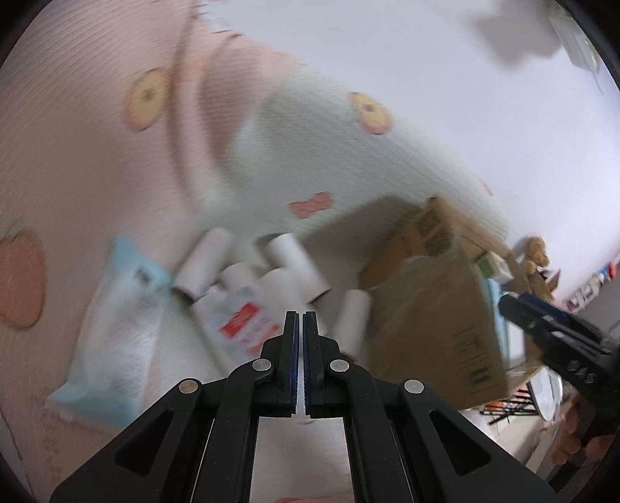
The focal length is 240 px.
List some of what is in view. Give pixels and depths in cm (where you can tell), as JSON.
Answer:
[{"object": "light blue tissue pack", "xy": [116, 329], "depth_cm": 15.0}, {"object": "red label", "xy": [240, 325], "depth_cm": 22.6}, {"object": "pink patterned blanket", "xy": [78, 154]}]

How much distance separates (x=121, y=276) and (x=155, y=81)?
20.9 cm

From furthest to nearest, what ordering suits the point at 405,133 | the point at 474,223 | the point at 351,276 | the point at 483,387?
the point at 351,276 → the point at 474,223 → the point at 405,133 → the point at 483,387

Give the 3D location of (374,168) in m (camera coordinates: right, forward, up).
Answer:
(0.089, 0.282, 0.117)

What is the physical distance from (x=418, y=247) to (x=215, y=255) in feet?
0.827

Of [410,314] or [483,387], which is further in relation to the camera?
[410,314]

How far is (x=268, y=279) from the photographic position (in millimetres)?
292

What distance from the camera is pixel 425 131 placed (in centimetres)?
26.8

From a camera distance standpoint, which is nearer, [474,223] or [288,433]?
[288,433]

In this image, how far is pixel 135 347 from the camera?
0.541 ft

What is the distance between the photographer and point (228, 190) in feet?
1.005

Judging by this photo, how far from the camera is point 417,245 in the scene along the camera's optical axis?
27.7 centimetres

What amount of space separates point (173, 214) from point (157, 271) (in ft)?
0.305

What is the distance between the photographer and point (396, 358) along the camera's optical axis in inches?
10.31

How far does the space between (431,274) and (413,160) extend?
0.489 ft

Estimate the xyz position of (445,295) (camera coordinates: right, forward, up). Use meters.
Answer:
(0.149, 0.219, -0.039)

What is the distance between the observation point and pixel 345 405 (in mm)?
64

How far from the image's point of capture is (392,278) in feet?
1.009
